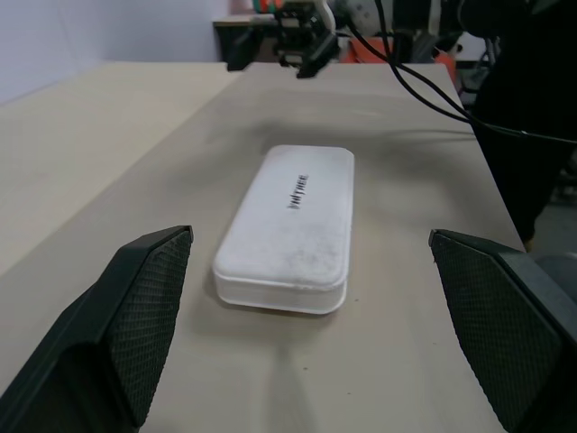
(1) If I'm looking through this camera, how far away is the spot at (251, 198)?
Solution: 28.4cm.
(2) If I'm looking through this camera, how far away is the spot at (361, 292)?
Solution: 22.4cm.
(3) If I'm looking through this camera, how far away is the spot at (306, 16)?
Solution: 34.9cm.
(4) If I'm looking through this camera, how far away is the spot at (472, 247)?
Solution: 8.1cm.
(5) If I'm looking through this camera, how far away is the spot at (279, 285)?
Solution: 21.4cm.
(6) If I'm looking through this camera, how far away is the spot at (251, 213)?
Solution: 26.8cm.
